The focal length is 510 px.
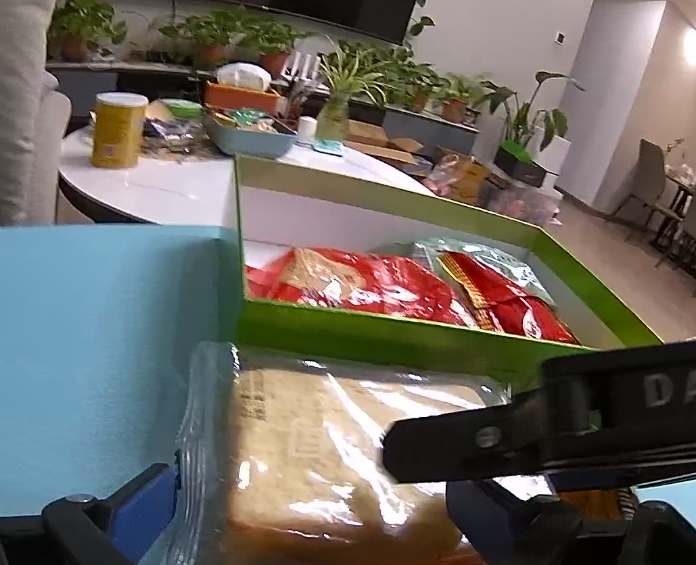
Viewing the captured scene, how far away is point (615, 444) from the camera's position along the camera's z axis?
0.101 metres

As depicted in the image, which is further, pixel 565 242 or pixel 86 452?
pixel 565 242

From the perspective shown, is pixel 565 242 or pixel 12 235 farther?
pixel 565 242

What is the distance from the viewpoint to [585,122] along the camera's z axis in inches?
154.99

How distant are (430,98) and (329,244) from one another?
2.540m

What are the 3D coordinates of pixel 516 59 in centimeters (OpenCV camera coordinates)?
(112.2, -150.5, 300.8)

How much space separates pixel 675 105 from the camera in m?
3.889

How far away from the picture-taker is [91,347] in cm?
23.5

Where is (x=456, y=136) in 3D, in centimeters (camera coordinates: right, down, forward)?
(64.0, -86.3, 285.0)

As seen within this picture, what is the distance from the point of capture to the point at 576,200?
430.4 cm

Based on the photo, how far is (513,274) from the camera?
14.48 inches

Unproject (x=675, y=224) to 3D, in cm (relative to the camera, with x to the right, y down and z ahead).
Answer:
(305.4, -64.4, 400.7)

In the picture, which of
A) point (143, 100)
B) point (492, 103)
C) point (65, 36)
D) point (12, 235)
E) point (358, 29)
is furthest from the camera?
point (492, 103)

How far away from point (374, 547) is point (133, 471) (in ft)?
0.350

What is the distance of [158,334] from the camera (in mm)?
260

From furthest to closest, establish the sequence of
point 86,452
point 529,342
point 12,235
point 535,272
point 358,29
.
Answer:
point 358,29, point 535,272, point 12,235, point 529,342, point 86,452

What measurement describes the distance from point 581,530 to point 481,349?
13.8cm

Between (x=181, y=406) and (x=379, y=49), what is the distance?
2.719m

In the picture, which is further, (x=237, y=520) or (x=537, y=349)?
(x=537, y=349)

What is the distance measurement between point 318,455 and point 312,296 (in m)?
0.099

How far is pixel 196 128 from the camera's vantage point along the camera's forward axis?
94.7 centimetres

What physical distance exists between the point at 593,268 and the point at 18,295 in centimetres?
307.2

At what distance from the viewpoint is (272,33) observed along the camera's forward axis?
2211mm
